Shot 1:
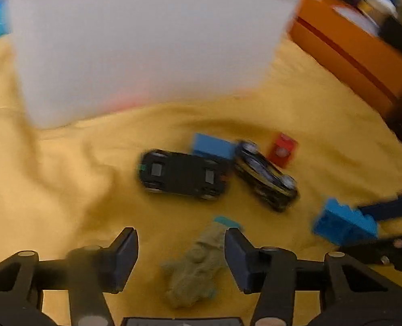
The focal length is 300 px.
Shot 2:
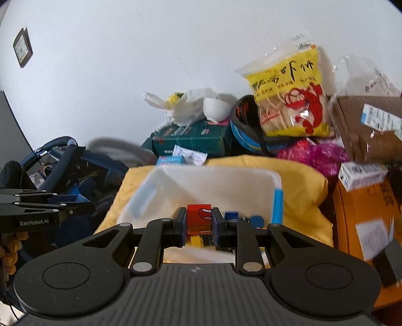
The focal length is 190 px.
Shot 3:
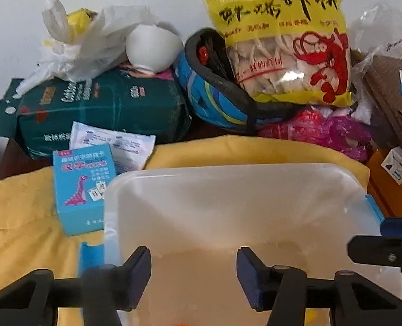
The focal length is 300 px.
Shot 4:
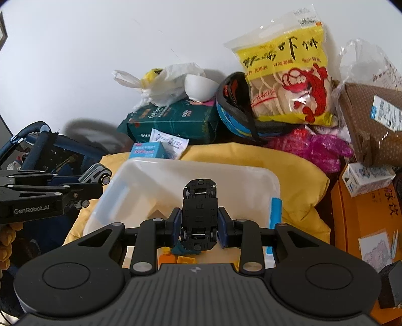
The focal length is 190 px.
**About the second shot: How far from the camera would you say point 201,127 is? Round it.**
around 0.63 meters

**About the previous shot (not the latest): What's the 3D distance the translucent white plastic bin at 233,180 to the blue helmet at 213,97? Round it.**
around 0.21 meters

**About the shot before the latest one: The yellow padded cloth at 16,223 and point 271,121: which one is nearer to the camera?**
the yellow padded cloth at 16,223

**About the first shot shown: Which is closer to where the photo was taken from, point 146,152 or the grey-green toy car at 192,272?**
the grey-green toy car at 192,272

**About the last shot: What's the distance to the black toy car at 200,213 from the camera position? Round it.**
around 0.13 meters

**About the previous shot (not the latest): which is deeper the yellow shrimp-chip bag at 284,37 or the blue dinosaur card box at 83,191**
the yellow shrimp-chip bag

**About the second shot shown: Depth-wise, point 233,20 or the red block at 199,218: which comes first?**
the red block at 199,218

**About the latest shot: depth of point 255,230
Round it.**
around 0.08 meters

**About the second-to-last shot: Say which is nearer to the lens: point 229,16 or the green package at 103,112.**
the green package at 103,112

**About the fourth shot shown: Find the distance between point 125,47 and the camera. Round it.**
around 0.53 meters

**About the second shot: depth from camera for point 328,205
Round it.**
around 0.39 meters

